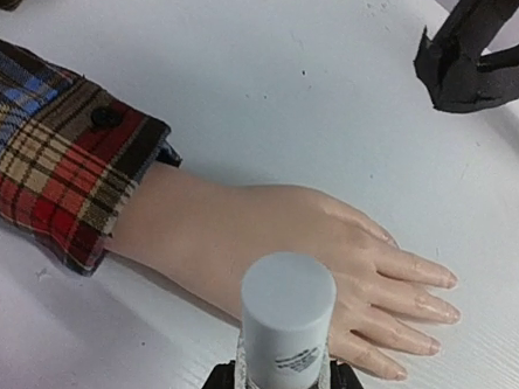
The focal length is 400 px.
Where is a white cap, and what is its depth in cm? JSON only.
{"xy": [289, 291], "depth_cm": 6.1}
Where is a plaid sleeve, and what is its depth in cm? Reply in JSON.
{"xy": [21, 131], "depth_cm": 12.6}
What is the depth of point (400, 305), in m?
0.203
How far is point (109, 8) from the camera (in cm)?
23.8
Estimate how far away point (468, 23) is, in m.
0.078
